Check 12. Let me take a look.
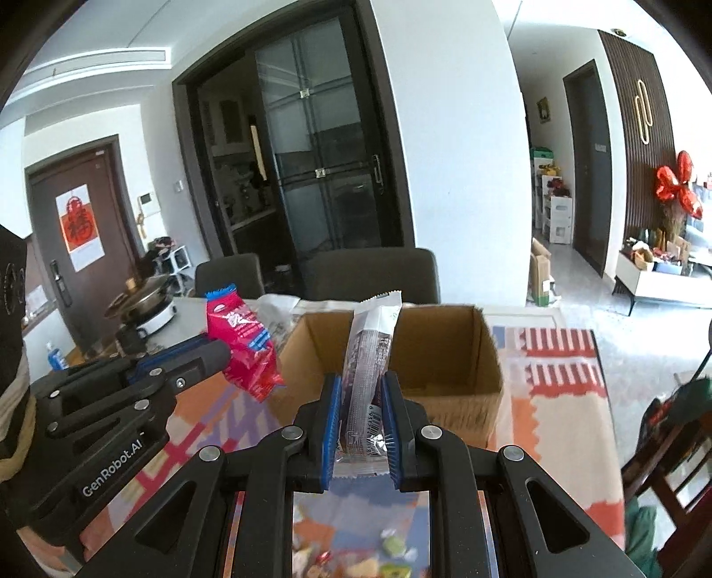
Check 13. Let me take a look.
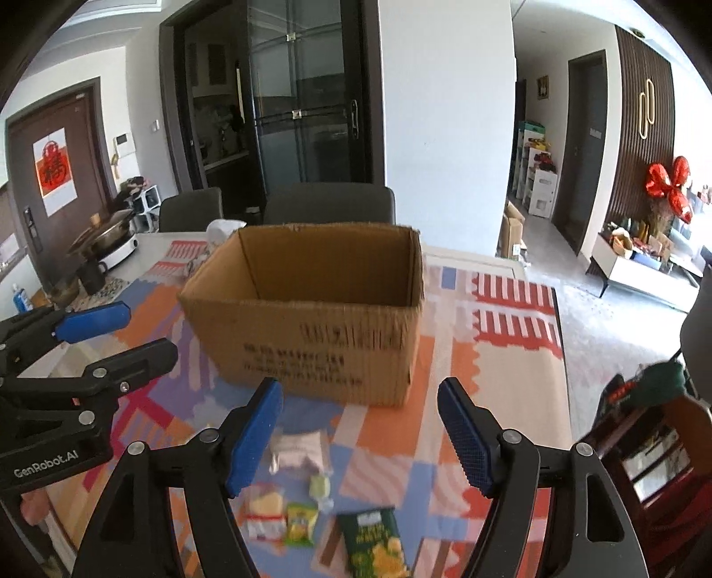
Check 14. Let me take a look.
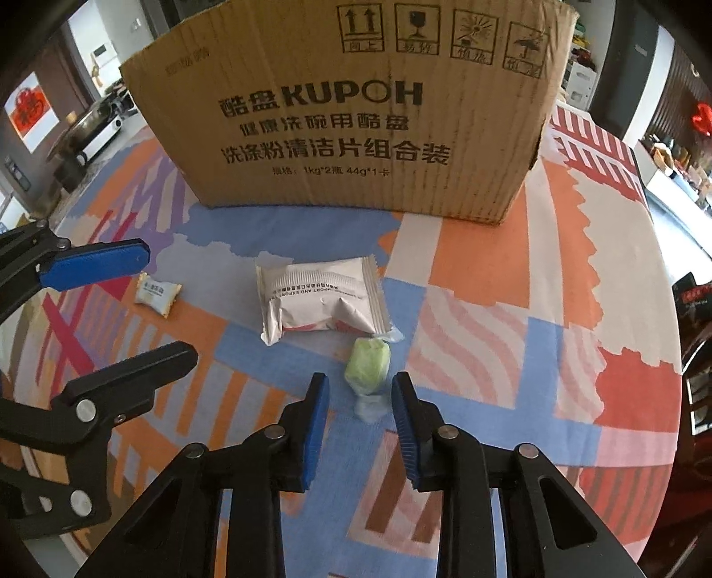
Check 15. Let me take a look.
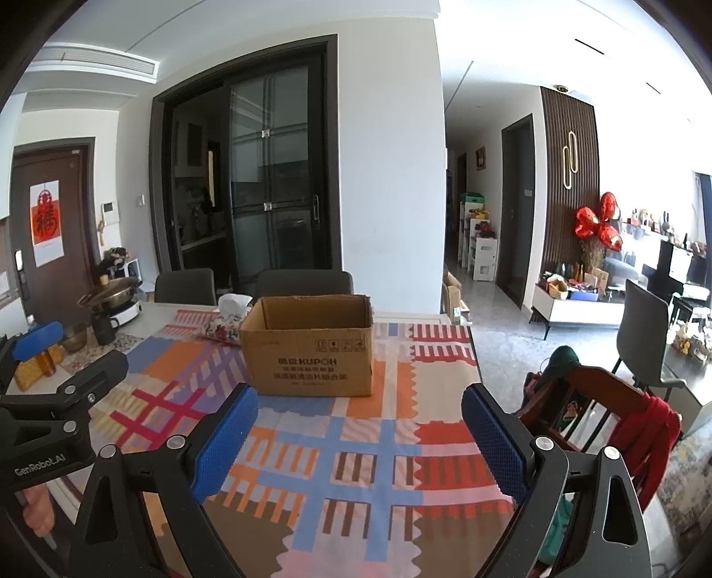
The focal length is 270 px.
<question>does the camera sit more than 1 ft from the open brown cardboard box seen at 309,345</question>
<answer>yes</answer>
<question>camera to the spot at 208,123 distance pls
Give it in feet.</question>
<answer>7.8 ft</answer>
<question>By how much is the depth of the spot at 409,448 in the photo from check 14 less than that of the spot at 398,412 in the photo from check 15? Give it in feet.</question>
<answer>1.2 ft</answer>
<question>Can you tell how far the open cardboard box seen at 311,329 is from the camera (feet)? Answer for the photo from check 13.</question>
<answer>0.7 ft</answer>
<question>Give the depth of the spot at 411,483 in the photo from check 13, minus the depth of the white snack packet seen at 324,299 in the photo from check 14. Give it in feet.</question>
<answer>0.3 ft</answer>
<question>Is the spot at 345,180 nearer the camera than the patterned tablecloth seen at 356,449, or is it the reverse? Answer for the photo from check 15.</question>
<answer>the patterned tablecloth seen at 356,449</answer>
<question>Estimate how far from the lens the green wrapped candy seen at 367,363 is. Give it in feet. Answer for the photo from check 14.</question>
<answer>0.4 ft</answer>
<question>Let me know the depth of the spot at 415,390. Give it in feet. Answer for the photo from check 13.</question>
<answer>1.0 ft</answer>
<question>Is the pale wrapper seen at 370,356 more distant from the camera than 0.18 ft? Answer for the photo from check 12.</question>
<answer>yes</answer>
